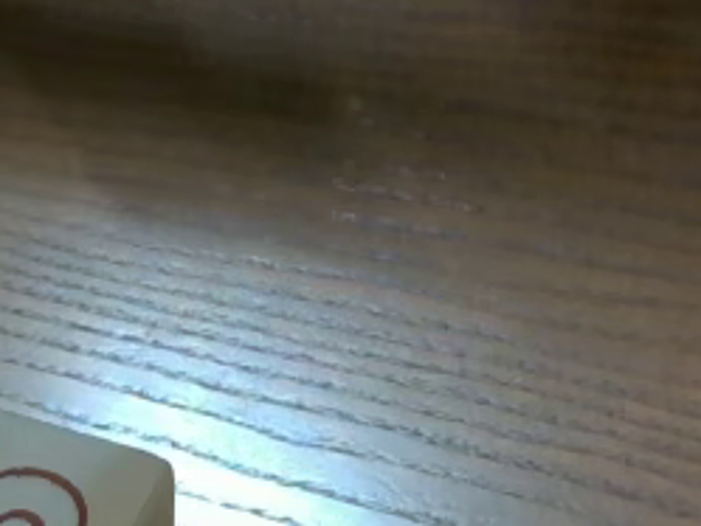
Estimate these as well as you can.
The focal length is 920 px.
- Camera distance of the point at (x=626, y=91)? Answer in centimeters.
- 16.1 centimetres from the camera.
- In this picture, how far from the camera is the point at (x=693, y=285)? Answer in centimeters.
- The point at (x=693, y=285) sits about 16.4 centimetres away.
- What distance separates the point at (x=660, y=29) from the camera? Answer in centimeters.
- Somewhere near 15.9 centimetres.
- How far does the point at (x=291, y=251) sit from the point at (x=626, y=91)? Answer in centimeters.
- My estimate is 6.0 centimetres.
